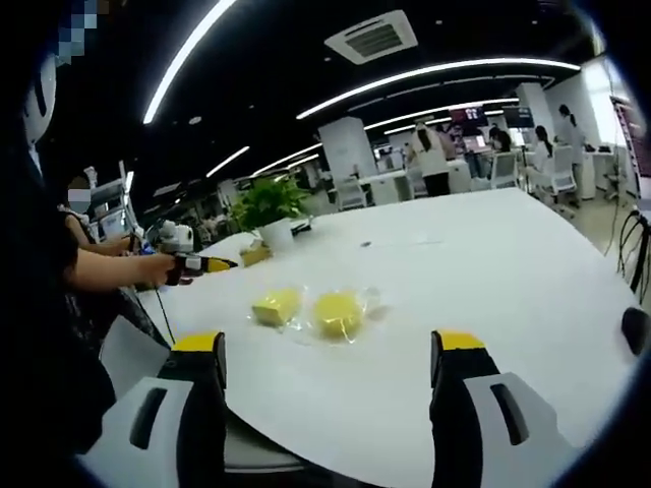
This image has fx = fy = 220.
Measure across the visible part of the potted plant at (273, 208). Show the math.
Real size: about 27.5 cm
Endpoints: (258, 230), (293, 180)
Size in the image = sqrt((293 - 258)^2 + (230 - 180)^2) = 61 px
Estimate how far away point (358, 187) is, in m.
3.405
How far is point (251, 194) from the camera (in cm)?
86.6
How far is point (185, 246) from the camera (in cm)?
40.8
